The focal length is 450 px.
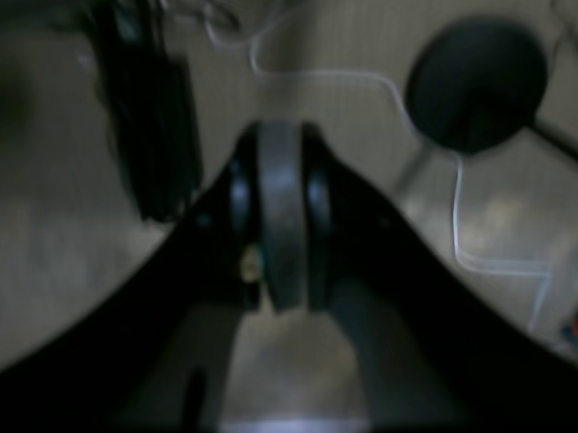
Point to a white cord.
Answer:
(343, 78)

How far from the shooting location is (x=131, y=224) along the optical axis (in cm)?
80.6

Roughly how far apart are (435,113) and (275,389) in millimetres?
681

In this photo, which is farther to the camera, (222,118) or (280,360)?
(280,360)

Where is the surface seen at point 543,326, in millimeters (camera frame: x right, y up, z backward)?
(598, -257, -1058)

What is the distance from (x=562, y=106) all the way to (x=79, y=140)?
816 mm

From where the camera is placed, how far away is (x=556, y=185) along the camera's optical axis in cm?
85.5

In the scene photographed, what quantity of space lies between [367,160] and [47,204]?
0.555 m

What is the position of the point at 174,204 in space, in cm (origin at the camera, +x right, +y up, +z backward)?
(-17.8, 1.9, -70.4)

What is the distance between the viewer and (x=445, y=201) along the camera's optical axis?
84.5cm

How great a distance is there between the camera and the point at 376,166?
0.787 metres

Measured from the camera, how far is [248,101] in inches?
27.27

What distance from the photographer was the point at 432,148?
30.76 inches

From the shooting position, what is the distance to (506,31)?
66.3 cm

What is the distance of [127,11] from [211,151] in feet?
0.821

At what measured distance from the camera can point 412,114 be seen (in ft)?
2.373

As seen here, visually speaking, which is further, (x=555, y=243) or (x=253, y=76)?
(x=555, y=243)
